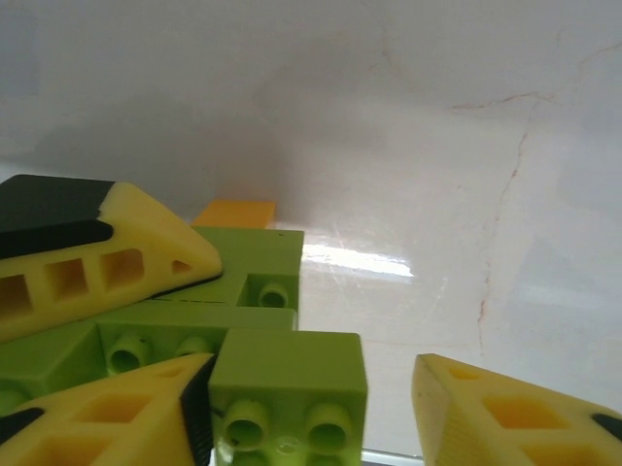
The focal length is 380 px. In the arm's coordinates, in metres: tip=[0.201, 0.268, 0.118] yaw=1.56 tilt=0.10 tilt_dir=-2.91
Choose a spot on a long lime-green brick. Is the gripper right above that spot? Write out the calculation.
Long lime-green brick: at (259, 257)
Spot straight below the gripper: (314, 369)
Error right in the image: about -0.019 m
Error up in the image: about 0.013 m
Image right, in the arm's axes = (cos(yaw), sin(yaw)) = (cos(1.56), sin(1.56)) = (0.011, 1.000)
Image up, in the arm's axes = (-sin(yaw), cos(yaw)) = (-1.000, 0.011)
Move = error right * image right + error up * image up = -0.019 * (0.011, 1.000) + 0.013 * (-1.000, 0.011) = (-0.013, -0.019) m
Goal = tip + move = (0.201, 0.268) + (-0.013, -0.019) = (0.188, 0.249) m
Length of the move = sqrt((-0.013)^2 + (-0.019)^2) = 0.023 m
Lined up (within 0.02 m)? 0.023 >= 0.02, so no
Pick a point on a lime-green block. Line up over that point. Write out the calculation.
Lime-green block: at (288, 390)
Spot straight below the gripper: (314, 369)
Error right in the image: about -0.005 m
Error up in the image: about 0.012 m (measured parallel to the ground, though from here the point appears below the landing spot)
Image right, in the arm's axes = (cos(yaw), sin(yaw)) = (cos(1.56), sin(1.56)) = (0.011, 1.000)
Image up, in the arm's axes = (-sin(yaw), cos(yaw)) = (-1.000, 0.011)
Move = error right * image right + error up * image up = -0.005 * (0.011, 1.000) + 0.012 * (-1.000, 0.011) = (-0.012, -0.005) m
Goal = tip + move = (0.201, 0.268) + (-0.012, -0.005) = (0.189, 0.263) m
Length of the move = sqrt((-0.012)^2 + (-0.005)^2) = 0.013 m
Lined up before the move (within 0.02 m)? 0.013 < 0.02, so yes
